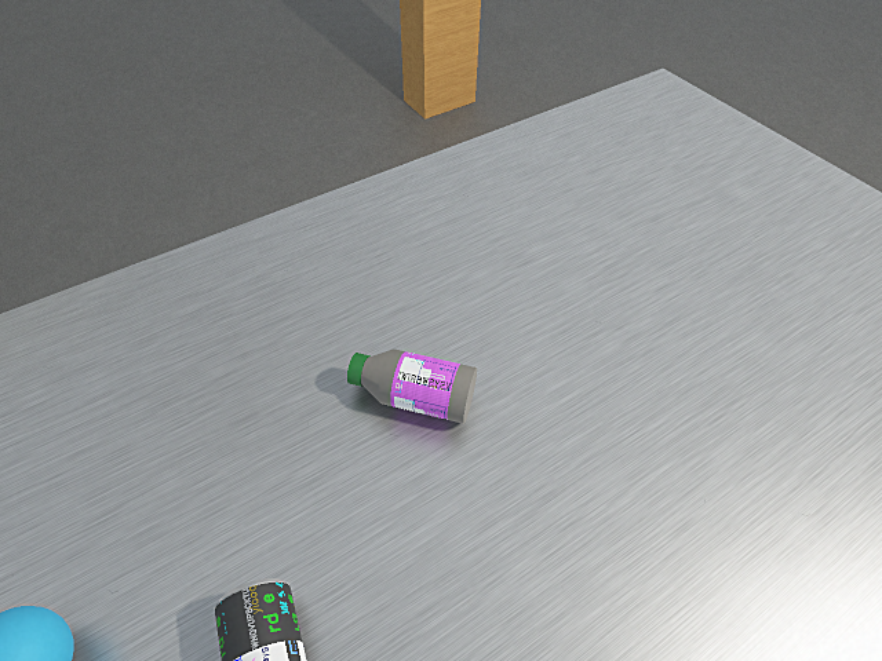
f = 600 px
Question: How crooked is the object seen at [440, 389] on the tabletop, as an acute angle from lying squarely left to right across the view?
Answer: 15°

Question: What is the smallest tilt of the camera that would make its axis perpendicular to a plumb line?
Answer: 51°

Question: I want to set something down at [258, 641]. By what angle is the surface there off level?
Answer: 6°

